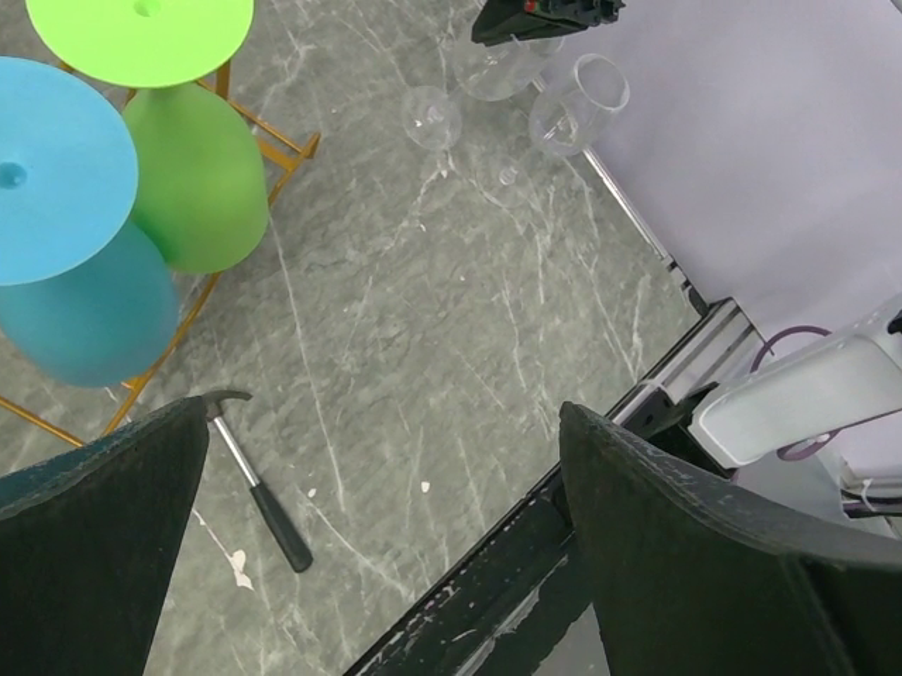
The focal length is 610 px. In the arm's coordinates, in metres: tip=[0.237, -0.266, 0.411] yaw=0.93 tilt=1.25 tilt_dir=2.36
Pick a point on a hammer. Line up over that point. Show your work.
Hammer: at (265, 493)
Spot straight below the gripper: (215, 511)
Offset right in the image ≈ 0.038 m
Offset up in the image ≈ 0.014 m
Image right, in the arm's axes = (cos(yaw), sin(yaw)) = (cos(0.93), sin(0.93)) = (0.598, 0.802)
Image up, in the arm's axes = (-sin(yaw), cos(yaw)) = (-0.802, 0.598)
Move = offset right × image right + offset up × image up = 0.038 × (0.598, 0.802) + 0.014 × (-0.802, 0.598) = (0.011, 0.039) m
Target = tip + move = (0.237, -0.266) + (0.011, 0.039) = (0.248, -0.227) m
Distance to move = √(0.011² + 0.039²) = 0.041 m
Lined up to begin with (within 0.02 m)? 0.041 ≥ 0.02, so no
